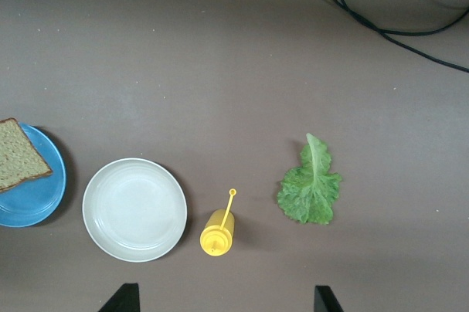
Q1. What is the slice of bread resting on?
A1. The slice of bread is on a blue plate.

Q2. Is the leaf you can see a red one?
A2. No, the leaf is green.

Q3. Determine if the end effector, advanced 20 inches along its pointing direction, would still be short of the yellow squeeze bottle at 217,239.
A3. No.

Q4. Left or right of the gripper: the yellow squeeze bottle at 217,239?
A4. I'd say left.

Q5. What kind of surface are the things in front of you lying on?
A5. A plain greyish-brown flat surface

